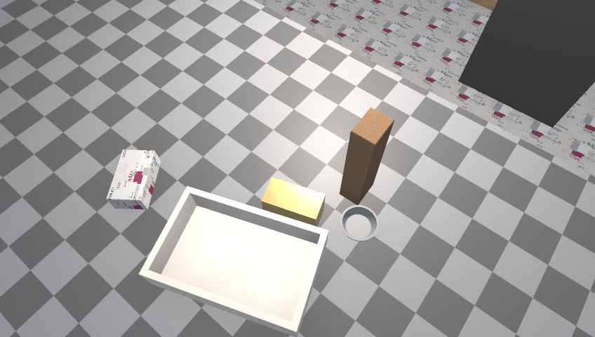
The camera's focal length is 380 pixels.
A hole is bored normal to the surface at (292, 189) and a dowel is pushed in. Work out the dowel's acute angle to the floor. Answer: ~90 degrees
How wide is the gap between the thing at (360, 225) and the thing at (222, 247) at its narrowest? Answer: ~2.5 cm
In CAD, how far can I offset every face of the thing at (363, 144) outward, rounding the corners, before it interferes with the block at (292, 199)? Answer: ~3.7 cm
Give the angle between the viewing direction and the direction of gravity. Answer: ~31 degrees
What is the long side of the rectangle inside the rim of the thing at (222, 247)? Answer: ~19.3 cm
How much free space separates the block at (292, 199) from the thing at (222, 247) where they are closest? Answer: ~0.8 cm
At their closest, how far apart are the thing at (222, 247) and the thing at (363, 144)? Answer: ~7.7 cm
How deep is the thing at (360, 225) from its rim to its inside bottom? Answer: ~1.4 cm
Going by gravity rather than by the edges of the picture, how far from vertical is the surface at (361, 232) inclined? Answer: ~90 degrees
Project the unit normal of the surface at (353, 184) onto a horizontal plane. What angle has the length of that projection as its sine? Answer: ~90 degrees
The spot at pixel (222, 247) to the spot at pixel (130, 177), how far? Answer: ~17.9 cm
